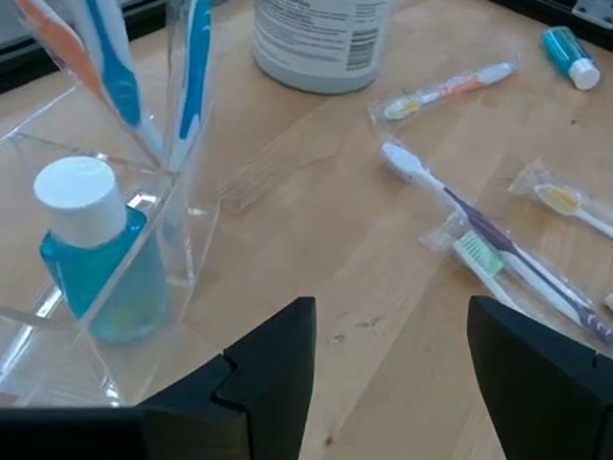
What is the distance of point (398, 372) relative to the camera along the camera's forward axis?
216 millimetres

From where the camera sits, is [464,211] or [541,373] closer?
[541,373]

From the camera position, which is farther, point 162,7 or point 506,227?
point 162,7

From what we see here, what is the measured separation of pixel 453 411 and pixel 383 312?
58mm

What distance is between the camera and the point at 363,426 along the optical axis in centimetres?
19.8

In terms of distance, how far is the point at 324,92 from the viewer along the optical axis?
1.170 feet

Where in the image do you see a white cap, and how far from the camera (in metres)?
(78, 190), 0.149 metres

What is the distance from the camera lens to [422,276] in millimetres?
255

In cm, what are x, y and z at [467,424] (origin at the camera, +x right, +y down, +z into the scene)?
(7.4, 8.9, 20.2)

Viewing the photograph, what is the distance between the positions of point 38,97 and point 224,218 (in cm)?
16.4

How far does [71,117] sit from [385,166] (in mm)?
210

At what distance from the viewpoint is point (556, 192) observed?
30.8 cm

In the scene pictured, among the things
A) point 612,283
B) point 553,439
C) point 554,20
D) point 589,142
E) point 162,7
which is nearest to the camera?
point 553,439

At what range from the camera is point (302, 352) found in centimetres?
8.8

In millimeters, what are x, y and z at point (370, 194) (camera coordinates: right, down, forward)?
(42, -23, 293)

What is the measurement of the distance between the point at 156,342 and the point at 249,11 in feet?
1.116

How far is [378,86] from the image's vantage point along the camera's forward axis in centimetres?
38.0

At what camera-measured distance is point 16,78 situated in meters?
0.323
